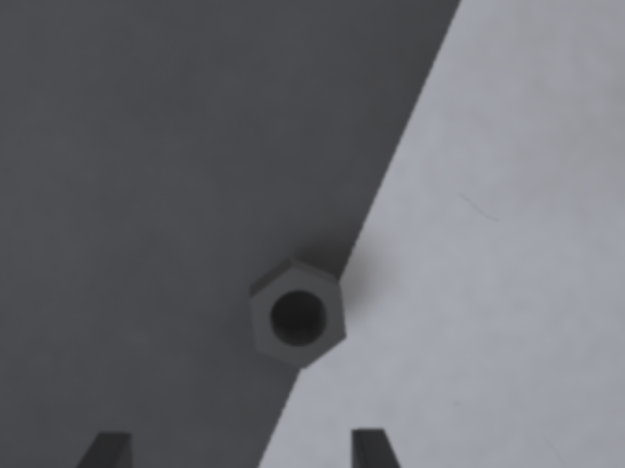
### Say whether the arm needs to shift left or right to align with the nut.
right

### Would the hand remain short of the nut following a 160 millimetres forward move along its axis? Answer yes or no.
no

